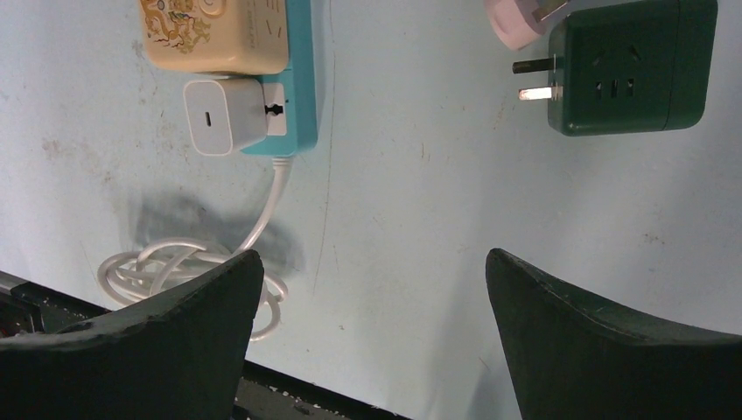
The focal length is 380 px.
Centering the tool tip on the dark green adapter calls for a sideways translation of 0.113 meters to the right.
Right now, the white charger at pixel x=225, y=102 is 0.126 meters from the gripper tips.
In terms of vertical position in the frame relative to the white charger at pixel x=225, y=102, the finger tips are further down.
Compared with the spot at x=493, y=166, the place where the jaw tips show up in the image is lower.
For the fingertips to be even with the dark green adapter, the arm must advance 0.074 meters.
